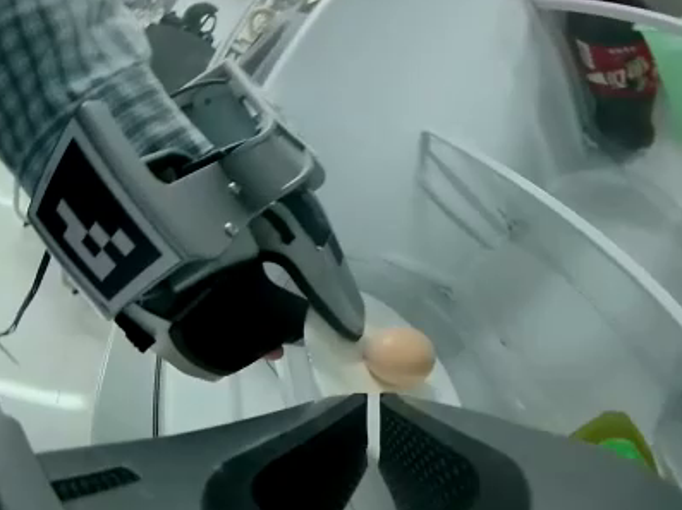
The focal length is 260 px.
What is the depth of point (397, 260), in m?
0.370
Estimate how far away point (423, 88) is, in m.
0.214
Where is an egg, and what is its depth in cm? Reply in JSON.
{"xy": [397, 358], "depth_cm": 15.9}
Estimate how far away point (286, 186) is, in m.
0.107
